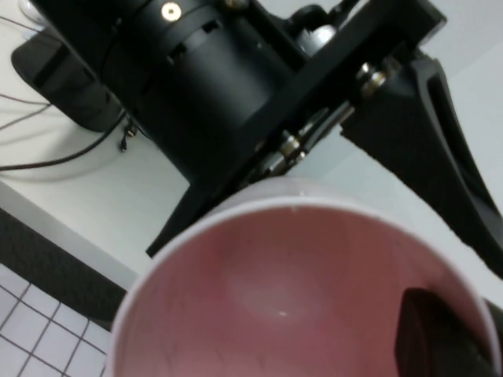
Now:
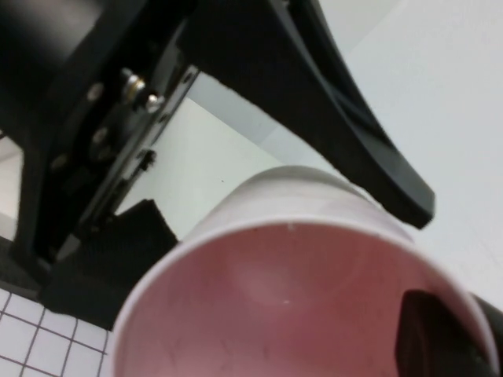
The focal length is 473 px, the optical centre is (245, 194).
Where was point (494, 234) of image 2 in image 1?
out of view
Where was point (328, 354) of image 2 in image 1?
out of view
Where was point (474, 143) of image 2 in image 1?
out of view
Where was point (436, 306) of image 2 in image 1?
on the gripper
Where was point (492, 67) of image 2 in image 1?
out of view
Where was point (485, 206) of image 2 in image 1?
out of view
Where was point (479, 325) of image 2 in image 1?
on the gripper
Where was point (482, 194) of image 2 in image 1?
out of view
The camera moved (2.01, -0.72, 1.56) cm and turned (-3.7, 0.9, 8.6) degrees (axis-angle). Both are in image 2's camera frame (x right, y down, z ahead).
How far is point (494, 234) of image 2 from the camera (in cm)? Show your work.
In image 1: out of view, so can't triangulate
Estimated depth ~ 58.3 cm
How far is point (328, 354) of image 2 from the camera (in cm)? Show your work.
In image 1: out of view, so can't triangulate
Estimated depth ~ 15.5 cm
